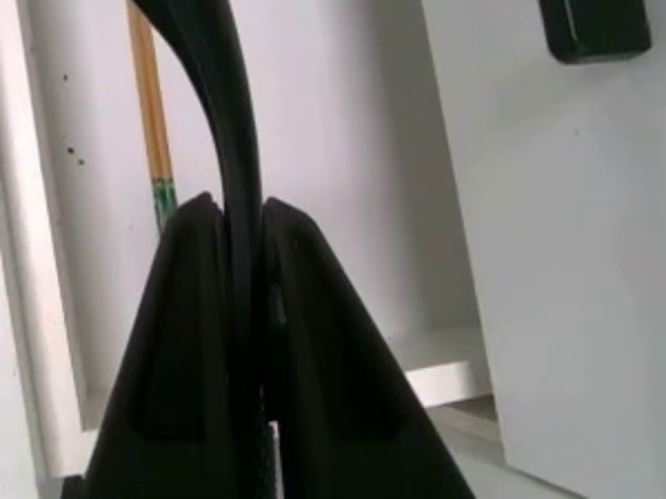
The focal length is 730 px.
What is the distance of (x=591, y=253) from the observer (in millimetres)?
228

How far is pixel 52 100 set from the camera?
42.9 cm

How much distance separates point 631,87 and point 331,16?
26.5 cm

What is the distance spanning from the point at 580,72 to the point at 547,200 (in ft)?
0.138

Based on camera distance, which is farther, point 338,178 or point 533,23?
point 338,178

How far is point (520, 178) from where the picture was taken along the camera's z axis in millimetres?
254

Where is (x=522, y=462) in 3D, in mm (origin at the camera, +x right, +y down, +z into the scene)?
(67, 78, 283)

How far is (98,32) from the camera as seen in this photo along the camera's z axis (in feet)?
1.432

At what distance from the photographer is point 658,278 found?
0.672 ft

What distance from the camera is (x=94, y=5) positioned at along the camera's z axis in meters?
0.435

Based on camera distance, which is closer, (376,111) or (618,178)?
(618,178)

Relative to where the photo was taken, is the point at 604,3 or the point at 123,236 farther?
the point at 123,236

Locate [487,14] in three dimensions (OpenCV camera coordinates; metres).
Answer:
(0.050, -0.079, 0.255)

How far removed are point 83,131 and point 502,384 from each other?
292 millimetres

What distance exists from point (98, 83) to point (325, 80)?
0.465 ft

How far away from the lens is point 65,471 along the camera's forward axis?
0.924 ft

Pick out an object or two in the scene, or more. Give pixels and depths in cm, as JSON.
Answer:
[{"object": "thin wooden stick", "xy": [145, 100], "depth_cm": 44.2}]

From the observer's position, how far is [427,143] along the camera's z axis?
1.477 ft
